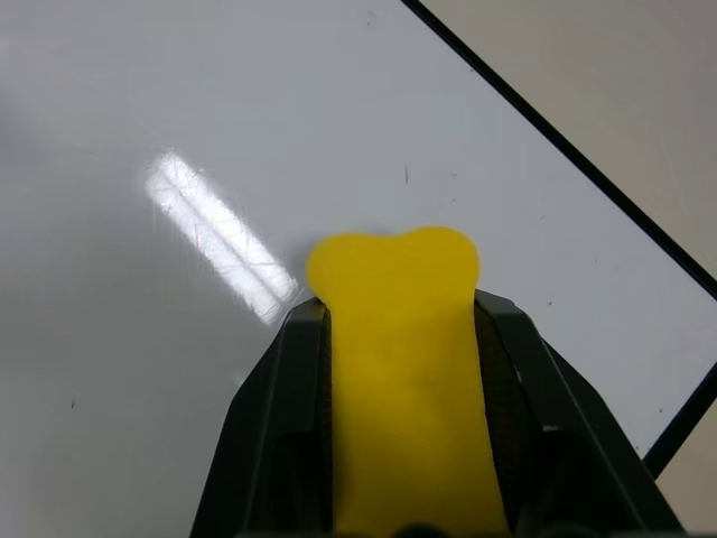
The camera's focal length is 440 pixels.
Q: Depth estimate for pixel (x=296, y=321), please. Measure in mm. Answer in a sentence.
A: Pixel (x=296, y=321) lies at roughly 83 millimeters from the camera.
Q: Relative to the camera, is pixel (x=279, y=443) nearer than the yellow eraser at (x=394, y=337)?
A: Yes
Q: how far away is pixel (x=185, y=265) from the camera in this shot
Measure in mm. Answer in a sentence.
A: Measured from the camera, pixel (x=185, y=265) is 112 millimeters away.
Q: I need the depth offset of pixel (x=464, y=45) relative to pixel (x=105, y=167), please. Measure in mm. Answer in a sentence.
A: Behind pixel (x=105, y=167), at a greater camera distance, sits pixel (x=464, y=45), by 22 millimeters.
